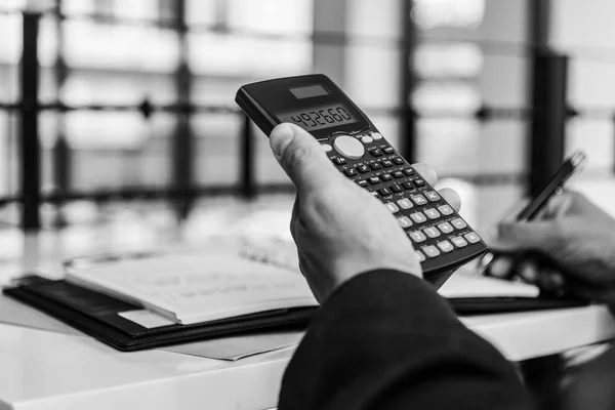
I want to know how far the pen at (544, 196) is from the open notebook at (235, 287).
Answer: About 263 mm.
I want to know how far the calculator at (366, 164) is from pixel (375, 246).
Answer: About 143 mm.
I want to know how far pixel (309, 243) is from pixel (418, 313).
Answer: About 92 mm.
